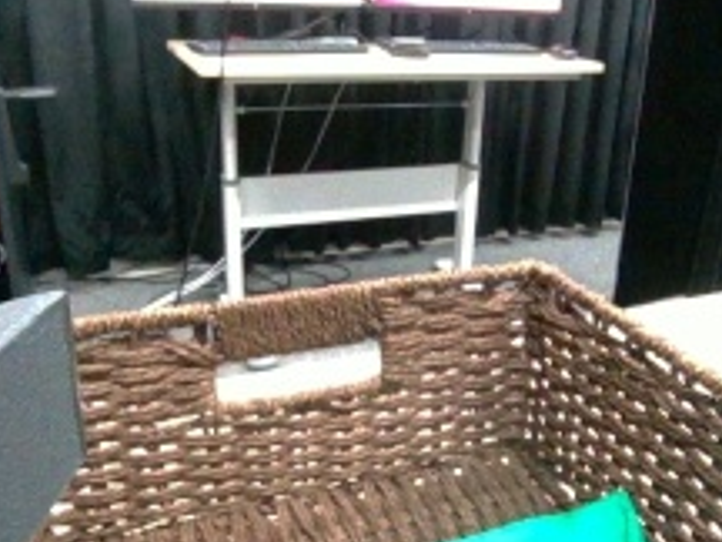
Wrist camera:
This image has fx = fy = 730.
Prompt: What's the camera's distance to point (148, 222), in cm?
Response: It's 232.9 centimeters away.

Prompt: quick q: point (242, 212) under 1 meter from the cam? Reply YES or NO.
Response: NO

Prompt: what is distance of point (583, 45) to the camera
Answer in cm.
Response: Roughly 259.1 centimeters.

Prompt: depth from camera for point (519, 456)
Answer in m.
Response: It's about 0.406 meters away.

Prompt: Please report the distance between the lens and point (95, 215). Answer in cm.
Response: I'd estimate 221.4 centimeters.

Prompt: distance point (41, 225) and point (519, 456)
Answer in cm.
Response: About 210.2 centimeters apart.

